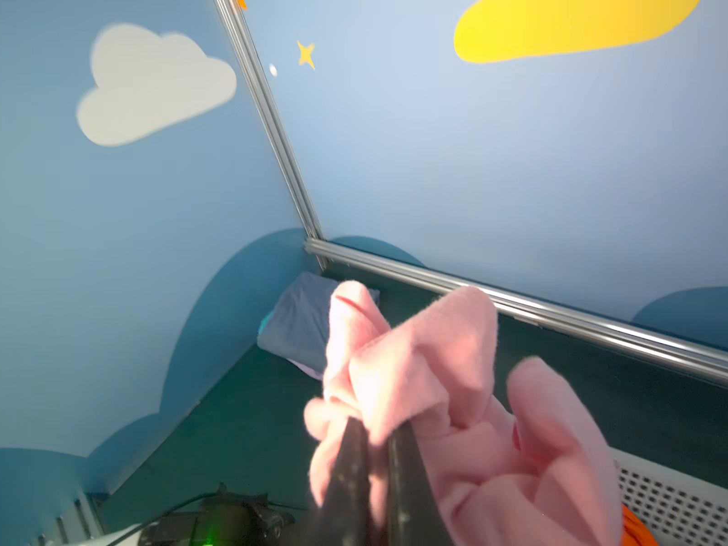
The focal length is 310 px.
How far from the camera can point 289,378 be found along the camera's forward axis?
71.5 cm

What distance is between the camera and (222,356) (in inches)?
30.81

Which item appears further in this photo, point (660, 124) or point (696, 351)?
point (696, 351)

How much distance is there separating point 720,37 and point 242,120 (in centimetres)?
74.7

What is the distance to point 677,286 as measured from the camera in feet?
1.476

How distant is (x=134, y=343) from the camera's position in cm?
62.4

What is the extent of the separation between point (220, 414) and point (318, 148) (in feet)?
1.982

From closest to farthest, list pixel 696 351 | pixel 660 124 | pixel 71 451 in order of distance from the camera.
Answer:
1. pixel 660 124
2. pixel 696 351
3. pixel 71 451

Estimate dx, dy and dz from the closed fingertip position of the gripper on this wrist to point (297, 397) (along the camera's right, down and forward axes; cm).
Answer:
(-14.4, 20.5, 58.0)

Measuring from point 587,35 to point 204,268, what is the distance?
2.481 ft

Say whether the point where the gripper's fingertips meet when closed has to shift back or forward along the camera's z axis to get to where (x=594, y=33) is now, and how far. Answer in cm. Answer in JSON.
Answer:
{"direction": "forward", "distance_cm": 24.1}

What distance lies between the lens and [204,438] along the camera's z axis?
25.94 inches

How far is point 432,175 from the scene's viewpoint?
22.53 inches

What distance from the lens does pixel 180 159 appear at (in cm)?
60.7

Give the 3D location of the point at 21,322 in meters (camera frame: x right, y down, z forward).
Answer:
(-0.542, 0.073, 0.491)

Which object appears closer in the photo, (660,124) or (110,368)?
(660,124)

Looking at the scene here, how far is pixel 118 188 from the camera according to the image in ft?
1.774

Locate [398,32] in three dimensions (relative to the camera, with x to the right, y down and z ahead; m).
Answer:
(0.053, -0.343, 0.452)

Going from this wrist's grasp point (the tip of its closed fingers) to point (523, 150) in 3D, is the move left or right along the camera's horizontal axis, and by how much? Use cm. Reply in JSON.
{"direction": "right", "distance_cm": 23.8}

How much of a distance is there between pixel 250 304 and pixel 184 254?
0.686 ft

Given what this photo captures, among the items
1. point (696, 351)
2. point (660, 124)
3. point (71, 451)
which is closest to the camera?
point (660, 124)

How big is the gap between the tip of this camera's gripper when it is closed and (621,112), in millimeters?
465

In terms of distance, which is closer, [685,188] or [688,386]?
[685,188]

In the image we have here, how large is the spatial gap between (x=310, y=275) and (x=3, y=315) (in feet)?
1.767

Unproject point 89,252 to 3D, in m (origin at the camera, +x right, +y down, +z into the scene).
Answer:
(-0.475, -0.034, 0.532)

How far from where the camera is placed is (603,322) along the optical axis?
0.529m

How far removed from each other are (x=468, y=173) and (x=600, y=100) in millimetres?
199
